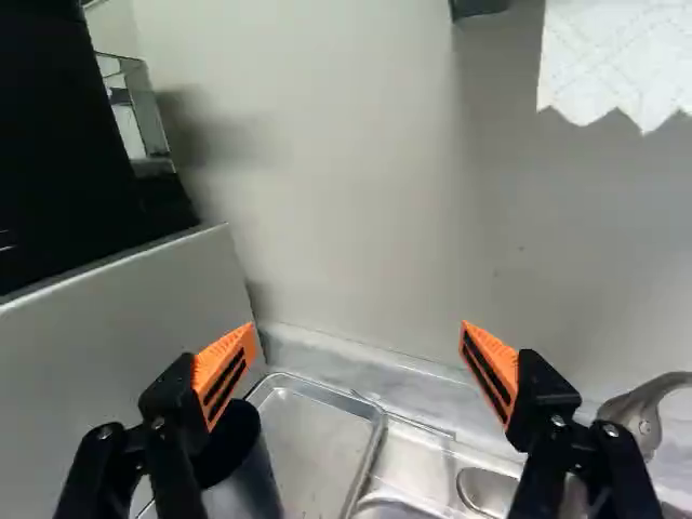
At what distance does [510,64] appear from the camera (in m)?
0.239

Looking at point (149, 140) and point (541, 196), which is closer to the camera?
point (541, 196)

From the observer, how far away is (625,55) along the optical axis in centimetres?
8.6

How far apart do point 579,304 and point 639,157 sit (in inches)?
6.33

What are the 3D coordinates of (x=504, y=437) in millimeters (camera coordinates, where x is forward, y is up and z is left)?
(384, -251, -223)

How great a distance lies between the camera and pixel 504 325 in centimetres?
34.6

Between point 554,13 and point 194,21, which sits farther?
point 194,21

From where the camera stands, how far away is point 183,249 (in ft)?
1.031

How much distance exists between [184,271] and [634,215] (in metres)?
0.495

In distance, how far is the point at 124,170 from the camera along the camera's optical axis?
0.912ft

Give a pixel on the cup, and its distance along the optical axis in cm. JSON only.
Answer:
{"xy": [251, 480], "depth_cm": 23.9}

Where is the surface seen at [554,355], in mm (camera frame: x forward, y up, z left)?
(336, -111, -261)

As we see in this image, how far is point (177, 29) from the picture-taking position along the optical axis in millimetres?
349

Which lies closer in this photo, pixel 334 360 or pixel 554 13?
pixel 554 13

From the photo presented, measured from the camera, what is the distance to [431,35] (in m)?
0.253

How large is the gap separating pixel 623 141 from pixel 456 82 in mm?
163

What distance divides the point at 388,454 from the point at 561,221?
1.262 ft

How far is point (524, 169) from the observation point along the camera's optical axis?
0.268 meters

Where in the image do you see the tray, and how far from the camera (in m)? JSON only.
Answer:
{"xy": [315, 427], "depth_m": 0.428}
